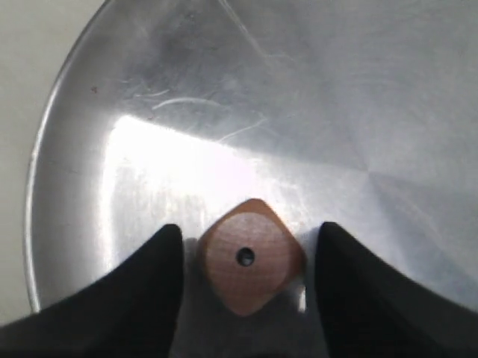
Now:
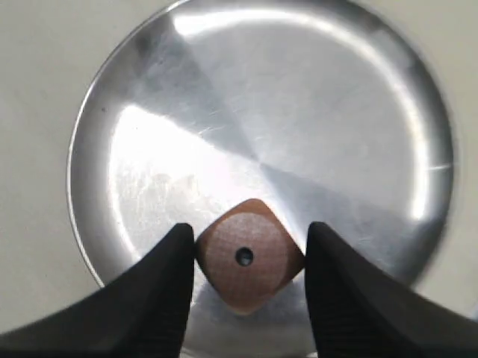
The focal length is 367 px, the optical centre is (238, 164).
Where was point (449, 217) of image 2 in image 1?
out of view
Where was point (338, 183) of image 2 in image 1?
out of view
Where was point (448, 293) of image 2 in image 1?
out of view
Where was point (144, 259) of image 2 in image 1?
on the gripper
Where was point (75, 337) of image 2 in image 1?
on the gripper
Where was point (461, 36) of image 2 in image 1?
out of view
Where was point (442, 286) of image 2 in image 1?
out of view
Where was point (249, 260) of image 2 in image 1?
moved
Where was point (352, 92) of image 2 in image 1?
out of view
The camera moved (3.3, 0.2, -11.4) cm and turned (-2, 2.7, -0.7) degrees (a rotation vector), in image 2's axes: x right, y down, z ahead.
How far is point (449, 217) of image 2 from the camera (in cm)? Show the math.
Same point in image 1: out of view, so can't triangulate
Estimated depth ≈ 25.4 cm
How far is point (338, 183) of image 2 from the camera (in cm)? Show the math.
Same point in image 1: out of view, so can't triangulate
Estimated depth ≈ 25.8 cm
